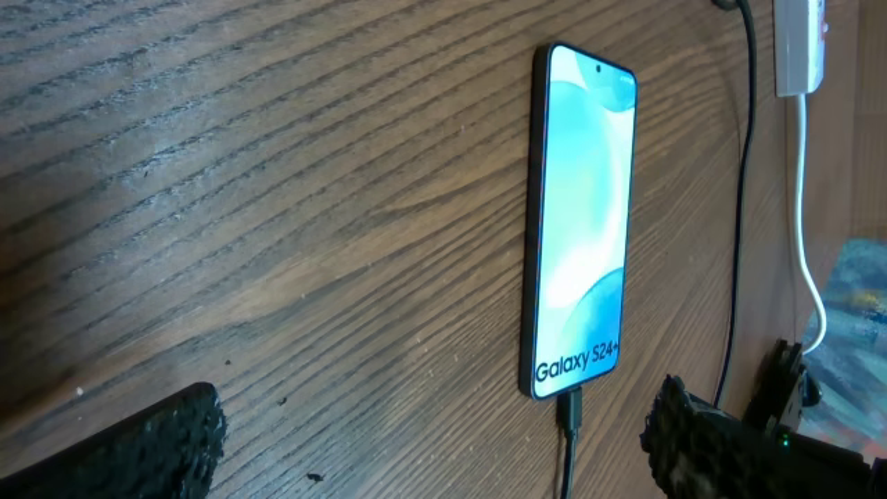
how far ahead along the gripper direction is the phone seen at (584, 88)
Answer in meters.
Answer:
0.143 m
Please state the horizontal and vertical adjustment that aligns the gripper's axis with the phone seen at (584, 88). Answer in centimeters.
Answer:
6.3 cm to the right, then 4.9 cm up
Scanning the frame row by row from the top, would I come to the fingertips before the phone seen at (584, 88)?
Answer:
no
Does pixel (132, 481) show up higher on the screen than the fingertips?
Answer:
no
